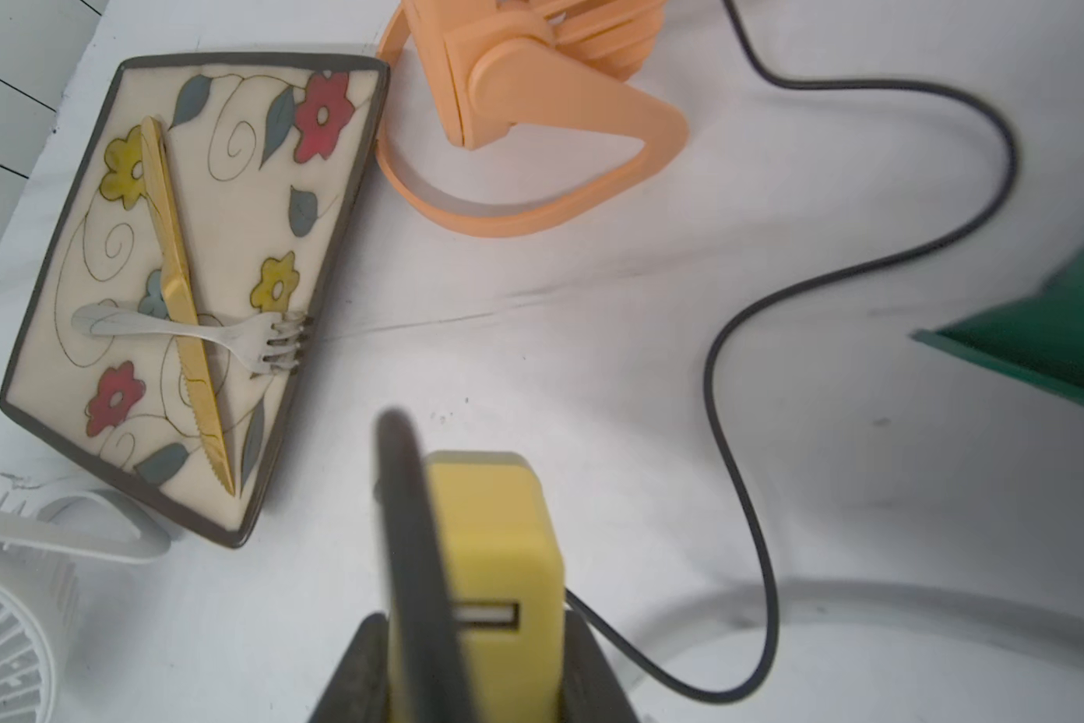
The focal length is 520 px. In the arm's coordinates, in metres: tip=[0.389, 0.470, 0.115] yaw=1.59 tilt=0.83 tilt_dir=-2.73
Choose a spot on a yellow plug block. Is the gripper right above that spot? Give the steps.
Yellow plug block: at (501, 553)
Spot straight below the gripper: (587, 578)
Error right in the picture ≈ 0.013 m, ignoring height (the point only appears left of the landing spot because of the viewpoint)
Error up in the picture ≈ 0.016 m
Picture right, in the arm's axes = (cos(yaw), sin(yaw)) = (cos(1.59), sin(1.59)) = (-0.019, 1.000)
Picture up, in the arm's axes = (-sin(yaw), cos(yaw)) = (-1.000, -0.019)
Move = error right × picture right + error up × picture up = 0.013 × (-0.019, 1.000) + 0.016 × (-1.000, -0.019) = (-0.016, 0.013) m
Goal = tip + move = (0.389, 0.470) + (-0.016, 0.013) = (0.373, 0.483) m
Distance to move = √((-0.016)² + 0.013²) = 0.021 m
Lined up (within 0.02 m)? 0.021 ≥ 0.02, so no
